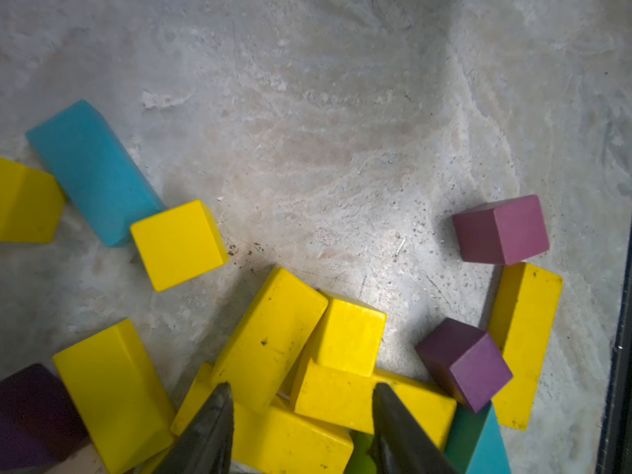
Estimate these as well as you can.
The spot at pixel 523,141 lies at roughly 18 centimeters from the camera.
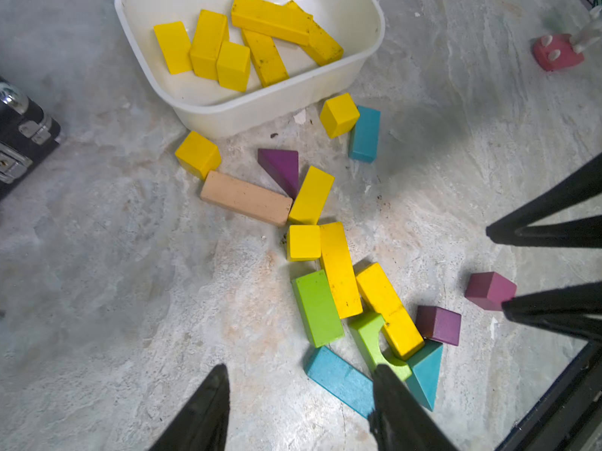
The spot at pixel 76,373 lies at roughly 22 centimeters from the camera.
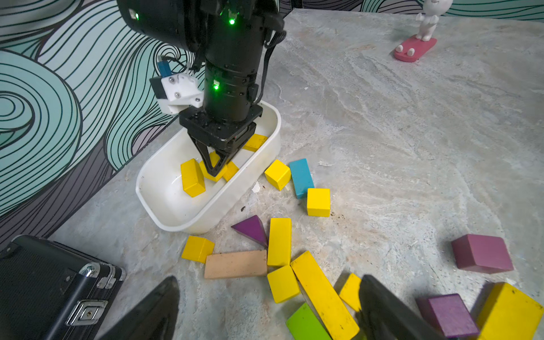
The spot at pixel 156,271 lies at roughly 30 centimeters from the camera.
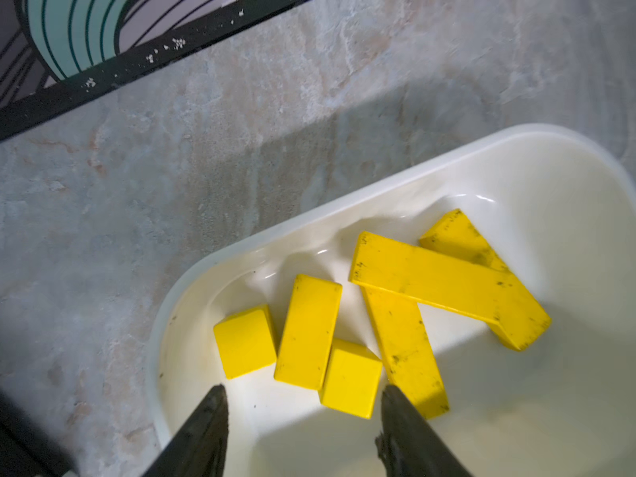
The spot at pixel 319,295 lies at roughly 16 centimeters from the camera.
